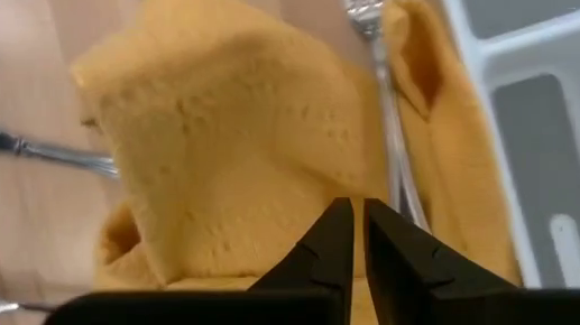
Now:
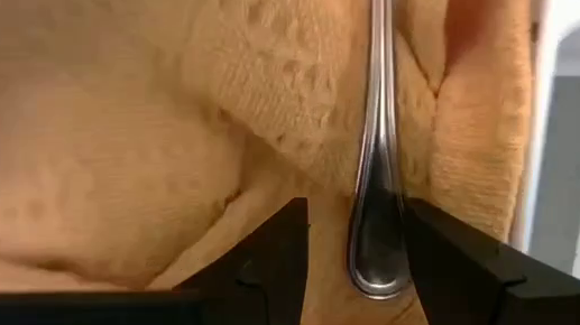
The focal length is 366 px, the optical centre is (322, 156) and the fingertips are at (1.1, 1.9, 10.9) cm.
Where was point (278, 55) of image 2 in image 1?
[323, 129]
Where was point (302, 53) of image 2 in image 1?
[336, 125]
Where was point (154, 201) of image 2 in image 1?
[282, 230]
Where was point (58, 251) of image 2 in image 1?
[242, 267]
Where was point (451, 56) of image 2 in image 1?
[432, 92]
